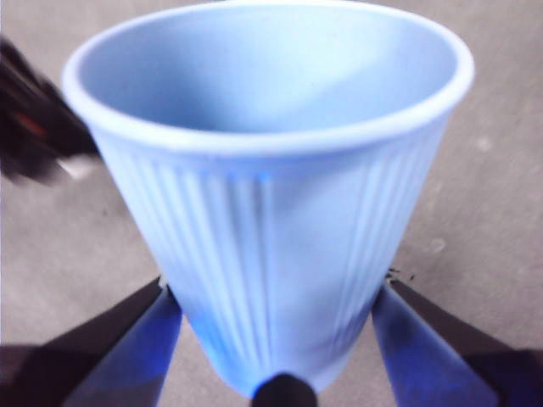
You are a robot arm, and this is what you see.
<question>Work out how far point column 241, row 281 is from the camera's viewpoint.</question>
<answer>76 mm.</answer>
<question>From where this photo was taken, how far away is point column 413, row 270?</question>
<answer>348 mm.</answer>
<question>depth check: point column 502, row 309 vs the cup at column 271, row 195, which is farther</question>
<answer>Point column 502, row 309.</answer>
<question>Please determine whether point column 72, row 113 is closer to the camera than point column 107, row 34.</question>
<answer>No.</answer>
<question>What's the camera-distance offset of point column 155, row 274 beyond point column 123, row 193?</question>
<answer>275 mm.</answer>
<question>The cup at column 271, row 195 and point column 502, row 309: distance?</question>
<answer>347 mm.</answer>
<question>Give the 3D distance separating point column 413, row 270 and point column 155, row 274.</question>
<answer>235 mm.</answer>
